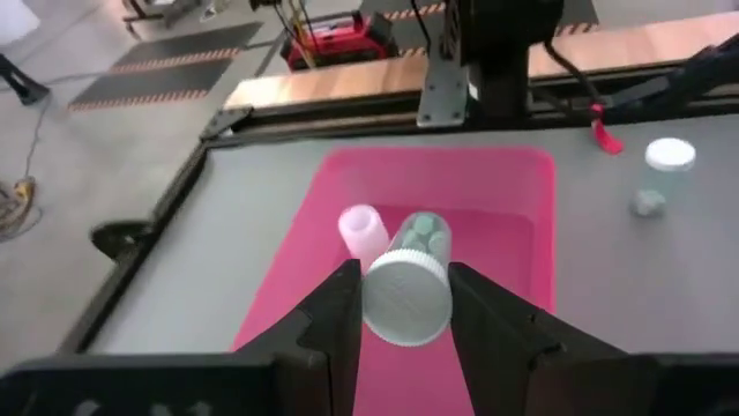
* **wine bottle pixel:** Not visible.
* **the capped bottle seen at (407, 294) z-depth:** 102 mm.
